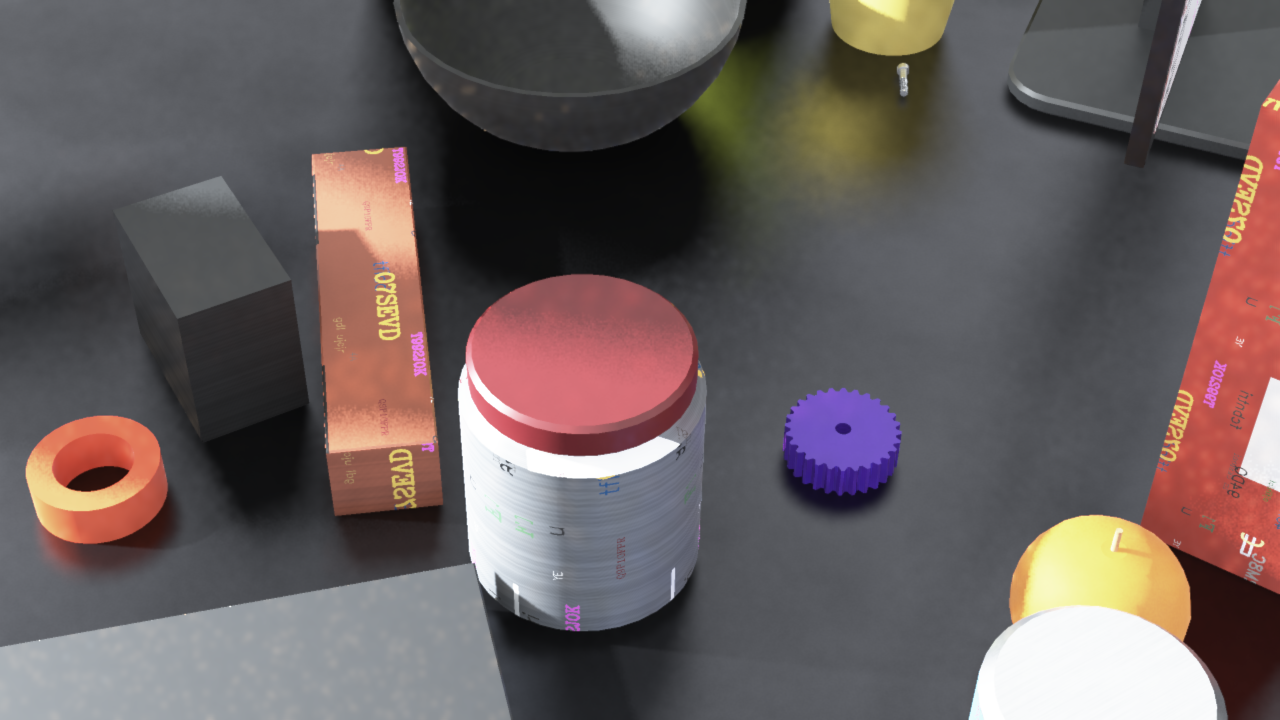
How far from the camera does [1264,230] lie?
0.651m

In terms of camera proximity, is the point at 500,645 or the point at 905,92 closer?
the point at 500,645

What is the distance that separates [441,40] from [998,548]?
39.5 cm

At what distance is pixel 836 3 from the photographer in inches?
39.53

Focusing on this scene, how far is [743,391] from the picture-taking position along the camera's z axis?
82.3cm

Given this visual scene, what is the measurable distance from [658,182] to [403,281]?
0.165m

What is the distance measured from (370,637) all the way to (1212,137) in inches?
19.77

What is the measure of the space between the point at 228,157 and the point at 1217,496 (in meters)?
0.492

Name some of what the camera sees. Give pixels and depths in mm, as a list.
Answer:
- bolt (903, 78): 984 mm

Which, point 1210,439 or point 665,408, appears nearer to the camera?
point 665,408

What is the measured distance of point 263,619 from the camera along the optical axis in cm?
69.4

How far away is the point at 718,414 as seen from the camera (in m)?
0.813

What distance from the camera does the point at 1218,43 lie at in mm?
1003

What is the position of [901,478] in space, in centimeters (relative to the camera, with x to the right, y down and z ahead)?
(10.7, 4.9, 78.7)

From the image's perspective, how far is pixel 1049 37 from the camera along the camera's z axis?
1.004 m

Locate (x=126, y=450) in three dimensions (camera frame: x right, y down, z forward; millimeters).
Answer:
(-208, 37, 775)

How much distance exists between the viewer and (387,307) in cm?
80.3

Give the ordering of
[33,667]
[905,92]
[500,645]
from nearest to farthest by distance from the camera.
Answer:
1. [33,667]
2. [500,645]
3. [905,92]
